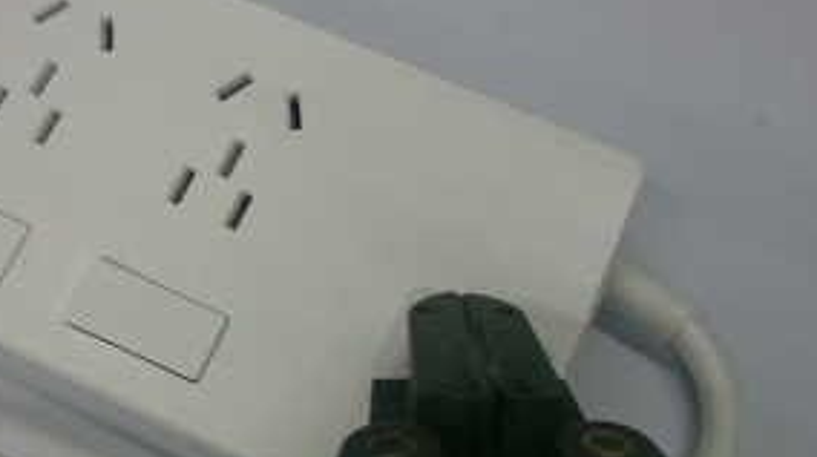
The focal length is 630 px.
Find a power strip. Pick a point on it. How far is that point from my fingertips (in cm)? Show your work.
Where the fingertips would meet: pixel (454, 346), depth ≈ 11.2 cm
Power strip: pixel (139, 188), depth ≈ 12.3 cm
Forward = object depth − fingertip depth = 12.3 − 11.2 = 1.1 cm
Right of the fingertips ≈ -6.1 cm
Down from the fingertips ≈ -3.0 cm
Straight-line distance = √(forward² + right² + down²) = √(1.1² + (-6.1)² + (-3.0)²) = 6.9 cm
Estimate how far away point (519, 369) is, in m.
0.08
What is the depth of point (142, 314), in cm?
11.7
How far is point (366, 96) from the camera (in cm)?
12.6
